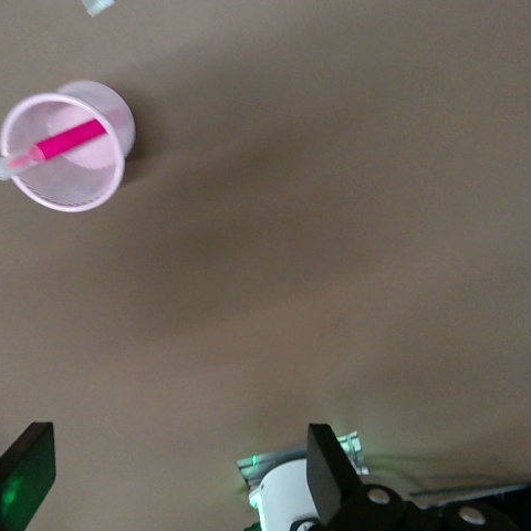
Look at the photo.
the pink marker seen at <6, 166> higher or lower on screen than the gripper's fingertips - higher
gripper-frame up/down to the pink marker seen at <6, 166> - up: 5 inches
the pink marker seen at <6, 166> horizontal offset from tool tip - left: 6 inches
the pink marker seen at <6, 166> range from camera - 12 inches
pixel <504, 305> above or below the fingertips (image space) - above
